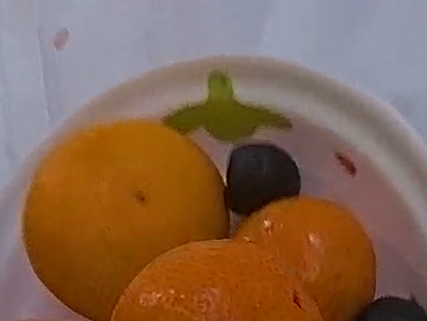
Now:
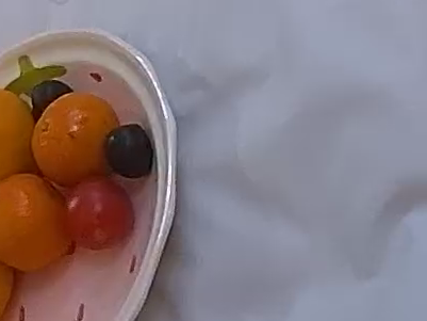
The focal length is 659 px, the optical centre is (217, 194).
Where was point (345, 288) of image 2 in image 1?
out of view
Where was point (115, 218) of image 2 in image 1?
out of view
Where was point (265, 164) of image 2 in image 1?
out of view
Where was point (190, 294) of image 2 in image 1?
out of view
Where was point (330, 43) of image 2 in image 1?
out of view
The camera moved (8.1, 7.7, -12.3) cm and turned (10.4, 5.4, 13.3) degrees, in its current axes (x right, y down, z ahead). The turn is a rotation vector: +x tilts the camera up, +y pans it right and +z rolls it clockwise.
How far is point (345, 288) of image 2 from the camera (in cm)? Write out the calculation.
Same point in image 1: out of view, so can't triangulate
Depth by eye ≈ 22.1 cm
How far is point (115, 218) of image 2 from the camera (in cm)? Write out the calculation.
Same point in image 1: out of view, so can't triangulate
Depth by eye ≈ 27.4 cm
